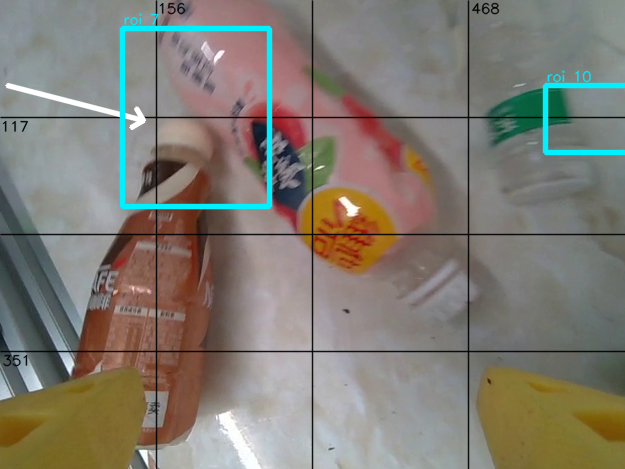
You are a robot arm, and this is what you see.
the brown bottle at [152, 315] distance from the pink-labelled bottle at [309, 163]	9.5 centimeters
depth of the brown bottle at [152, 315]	17.2 centimeters
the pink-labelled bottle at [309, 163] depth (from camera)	17.2 centimeters
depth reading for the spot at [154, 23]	27.3 centimeters
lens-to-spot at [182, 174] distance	20.8 centimeters
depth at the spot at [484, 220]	22.0 centimeters
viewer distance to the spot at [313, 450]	20.4 centimeters
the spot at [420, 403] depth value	20.3 centimeters
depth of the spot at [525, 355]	20.3 centimeters
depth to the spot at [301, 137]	17.4 centimeters
